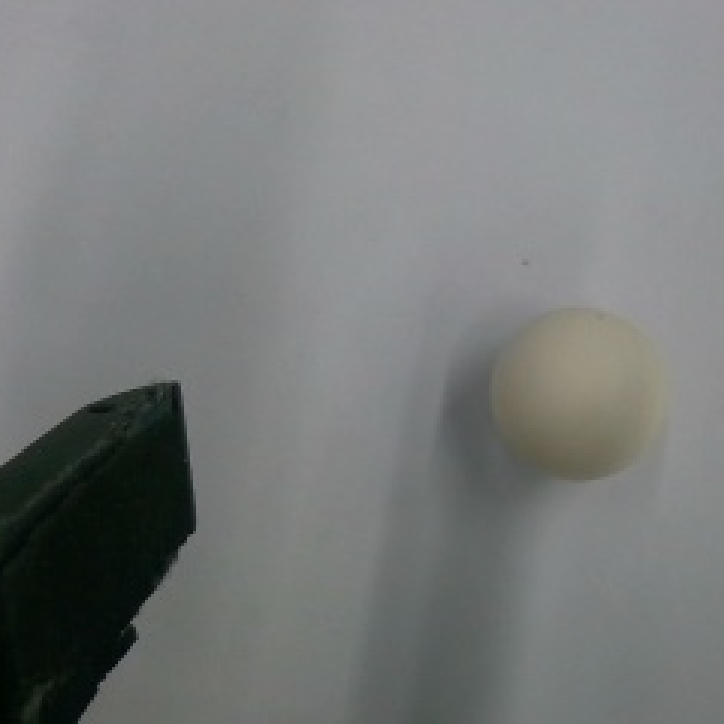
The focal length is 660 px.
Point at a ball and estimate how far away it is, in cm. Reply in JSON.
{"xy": [577, 393], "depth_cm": 14.0}
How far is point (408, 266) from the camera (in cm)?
18.5
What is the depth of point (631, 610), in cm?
17.2
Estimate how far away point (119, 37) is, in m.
0.19
